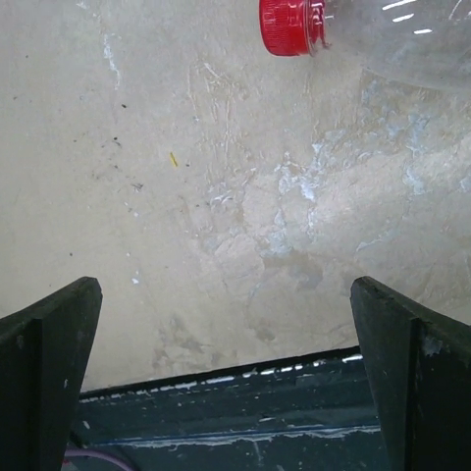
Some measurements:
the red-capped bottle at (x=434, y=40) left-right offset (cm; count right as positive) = 9.1
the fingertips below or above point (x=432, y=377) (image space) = above
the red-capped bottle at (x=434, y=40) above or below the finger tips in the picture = above
